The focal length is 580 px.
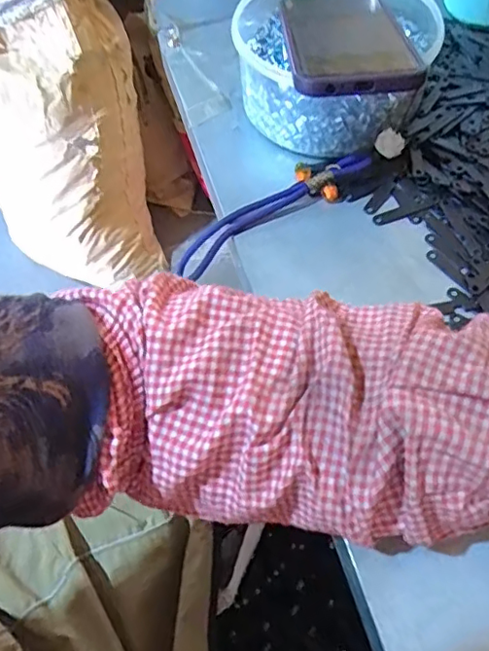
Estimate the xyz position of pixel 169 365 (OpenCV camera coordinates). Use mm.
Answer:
(-34, 18, 266)

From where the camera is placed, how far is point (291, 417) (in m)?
0.256

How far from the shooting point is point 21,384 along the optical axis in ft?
0.764

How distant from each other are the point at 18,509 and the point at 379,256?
261 millimetres

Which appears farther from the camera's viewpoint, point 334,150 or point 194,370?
point 334,150

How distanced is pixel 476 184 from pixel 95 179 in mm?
964

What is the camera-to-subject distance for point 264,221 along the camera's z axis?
0.406 meters

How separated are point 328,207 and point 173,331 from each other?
18.9 centimetres

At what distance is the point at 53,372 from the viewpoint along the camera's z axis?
0.243 m

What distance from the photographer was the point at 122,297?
28.4 cm

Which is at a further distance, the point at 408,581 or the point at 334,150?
the point at 334,150

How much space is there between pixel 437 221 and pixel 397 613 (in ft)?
0.817

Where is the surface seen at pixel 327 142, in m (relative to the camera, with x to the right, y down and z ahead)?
(0.061, -0.134, 0.424)

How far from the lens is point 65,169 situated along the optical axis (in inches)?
46.53

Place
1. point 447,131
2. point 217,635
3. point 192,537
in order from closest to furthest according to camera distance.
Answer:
point 447,131
point 192,537
point 217,635

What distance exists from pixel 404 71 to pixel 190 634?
1.393 ft

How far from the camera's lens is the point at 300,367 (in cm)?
26.0

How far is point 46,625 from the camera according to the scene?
16.63 inches

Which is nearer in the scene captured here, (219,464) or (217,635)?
(219,464)

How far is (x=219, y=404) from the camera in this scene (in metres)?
0.265

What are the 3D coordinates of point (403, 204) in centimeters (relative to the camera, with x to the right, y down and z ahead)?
(11.3, -8.5, 40.6)

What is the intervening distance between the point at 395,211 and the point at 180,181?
4.121ft

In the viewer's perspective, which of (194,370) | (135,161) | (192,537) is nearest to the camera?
(194,370)
